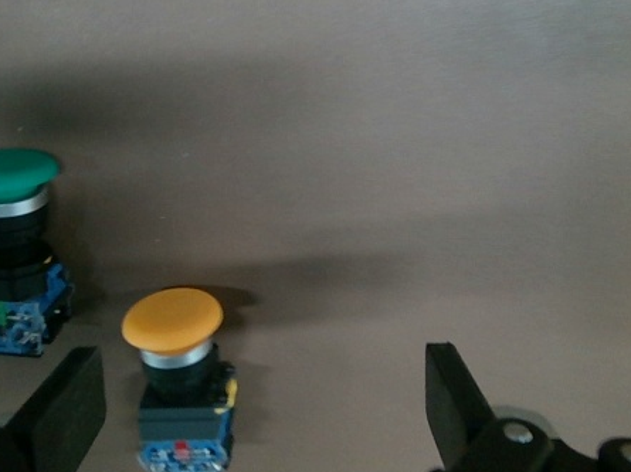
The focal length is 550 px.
> How wide is the yellow button at (170, 322), so I know how far to open the claw?
1: 3.9 cm
2: 6.9 cm
1
